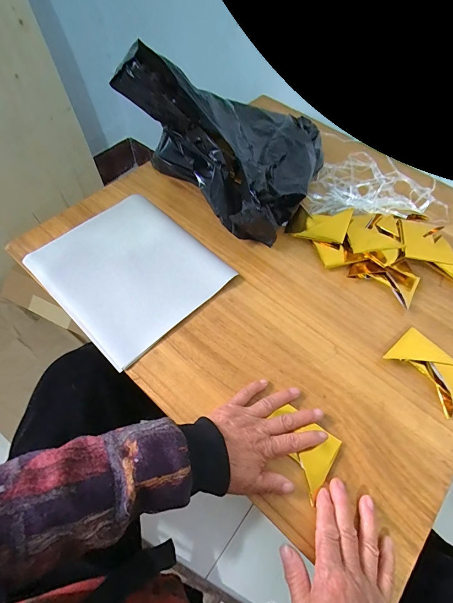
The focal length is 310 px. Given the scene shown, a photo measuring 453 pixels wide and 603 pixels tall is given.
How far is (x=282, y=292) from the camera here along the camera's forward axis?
47.6 cm

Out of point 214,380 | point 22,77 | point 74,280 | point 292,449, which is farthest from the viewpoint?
point 22,77

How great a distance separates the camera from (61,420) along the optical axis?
39.3cm

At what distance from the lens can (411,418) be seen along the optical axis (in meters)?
0.385

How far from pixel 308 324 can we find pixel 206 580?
1.972 feet

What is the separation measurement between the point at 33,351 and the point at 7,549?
2.450 ft

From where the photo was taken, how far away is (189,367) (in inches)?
16.20

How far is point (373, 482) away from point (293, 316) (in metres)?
0.220

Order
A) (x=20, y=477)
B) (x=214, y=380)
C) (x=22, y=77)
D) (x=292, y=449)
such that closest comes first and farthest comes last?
1. (x=20, y=477)
2. (x=292, y=449)
3. (x=214, y=380)
4. (x=22, y=77)

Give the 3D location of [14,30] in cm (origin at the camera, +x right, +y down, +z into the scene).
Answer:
(-52.1, -66.7, 76.7)

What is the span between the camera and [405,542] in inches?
12.63

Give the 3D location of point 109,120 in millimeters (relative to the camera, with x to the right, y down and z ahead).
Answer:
(-426, -664, 1141)

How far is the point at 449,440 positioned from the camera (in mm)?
371

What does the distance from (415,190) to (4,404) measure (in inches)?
40.91

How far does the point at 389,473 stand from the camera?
351 millimetres

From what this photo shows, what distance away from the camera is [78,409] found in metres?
0.403

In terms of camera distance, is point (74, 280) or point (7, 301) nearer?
point (74, 280)

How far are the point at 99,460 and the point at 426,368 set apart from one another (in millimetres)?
405

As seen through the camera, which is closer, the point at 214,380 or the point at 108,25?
the point at 214,380

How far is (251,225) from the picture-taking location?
1.501ft

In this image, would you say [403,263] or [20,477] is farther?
[403,263]

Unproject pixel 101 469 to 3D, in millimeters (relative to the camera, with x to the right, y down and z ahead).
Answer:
(-107, 143, 267)

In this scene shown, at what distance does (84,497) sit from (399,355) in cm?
39.3
